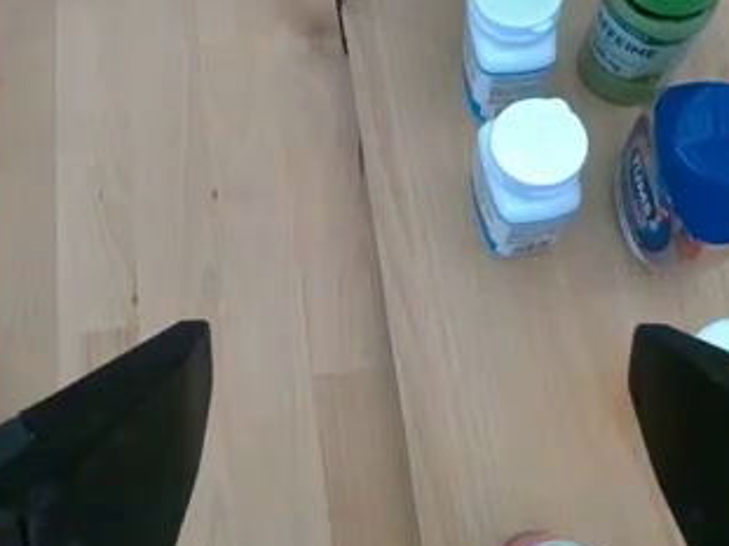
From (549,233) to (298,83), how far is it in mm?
193

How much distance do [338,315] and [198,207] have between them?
10.7 cm

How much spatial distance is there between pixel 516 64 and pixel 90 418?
11.99 inches

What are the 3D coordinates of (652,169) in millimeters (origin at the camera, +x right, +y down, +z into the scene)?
(123, -44, 325)

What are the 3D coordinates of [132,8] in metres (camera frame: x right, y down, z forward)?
(-0.153, -0.174, 0.486)

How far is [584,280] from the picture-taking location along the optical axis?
37.8cm

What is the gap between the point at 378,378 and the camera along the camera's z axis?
41.5cm

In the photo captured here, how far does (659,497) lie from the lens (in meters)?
0.350

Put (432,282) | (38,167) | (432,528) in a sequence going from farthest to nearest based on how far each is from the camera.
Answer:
(38,167) > (432,282) > (432,528)

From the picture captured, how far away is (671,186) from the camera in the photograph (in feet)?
1.017

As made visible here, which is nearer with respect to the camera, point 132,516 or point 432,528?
point 132,516

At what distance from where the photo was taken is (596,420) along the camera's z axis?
0.360 meters

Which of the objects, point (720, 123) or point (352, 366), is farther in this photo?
point (352, 366)

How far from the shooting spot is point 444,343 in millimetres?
374

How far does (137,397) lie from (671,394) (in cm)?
6.4

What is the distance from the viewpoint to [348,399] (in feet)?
1.356

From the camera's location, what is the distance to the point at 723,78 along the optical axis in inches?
17.56

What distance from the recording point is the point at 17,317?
0.438 meters

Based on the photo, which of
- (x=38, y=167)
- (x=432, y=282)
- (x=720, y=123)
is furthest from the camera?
(x=38, y=167)

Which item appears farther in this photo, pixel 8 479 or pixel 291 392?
pixel 291 392

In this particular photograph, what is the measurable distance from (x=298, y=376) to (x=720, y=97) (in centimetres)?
24.7

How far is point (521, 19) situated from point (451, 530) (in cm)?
22.9

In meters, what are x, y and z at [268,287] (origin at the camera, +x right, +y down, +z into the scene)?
(-0.055, 0.008, 0.432)
